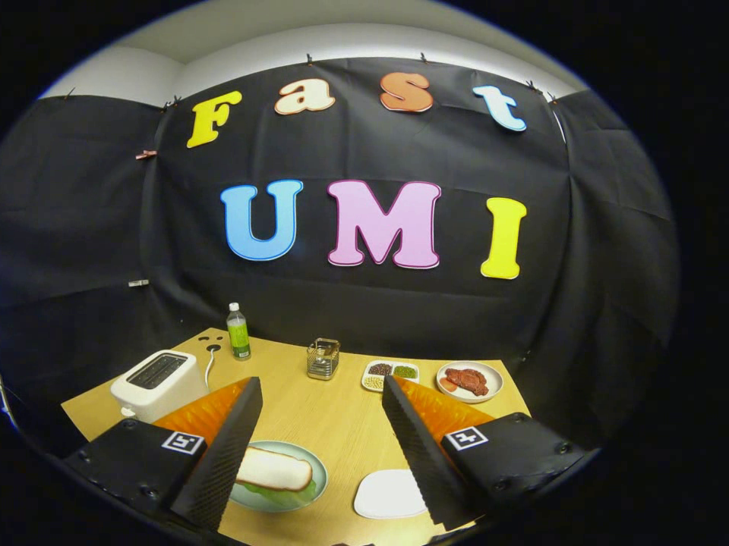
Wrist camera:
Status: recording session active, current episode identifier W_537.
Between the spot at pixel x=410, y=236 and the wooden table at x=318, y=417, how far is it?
approximately 24 inches
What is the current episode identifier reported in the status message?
The identifier is W_537.
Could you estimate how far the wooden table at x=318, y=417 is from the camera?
approximately 18 inches
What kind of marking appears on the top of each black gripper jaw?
Each jaw bears a square black-and-white fiducial marker.
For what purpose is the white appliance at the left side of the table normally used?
It is normally used for toasting slices of bread.
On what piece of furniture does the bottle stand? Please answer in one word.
Table
